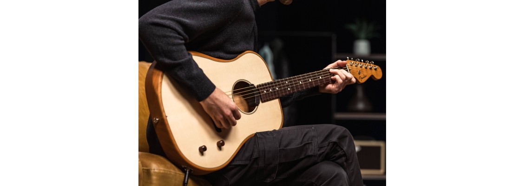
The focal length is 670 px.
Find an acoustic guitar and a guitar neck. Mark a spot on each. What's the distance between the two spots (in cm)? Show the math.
Acoustic guitar: pixel (248, 97), depth: about 263.4 cm
Guitar neck: pixel (293, 84), depth: about 275.5 cm
Offset in the image plane: about 19.1 cm
Depth offset = 275.5 - 263.4 = 12.1 cm
Total distance = sqrt(offset in the image plane^2 + depth offset^2) = sqrt(19.1^2 + 12.1^2) = 22.6 cm
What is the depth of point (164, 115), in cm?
235.4
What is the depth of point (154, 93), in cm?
237.1
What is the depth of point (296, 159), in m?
2.605
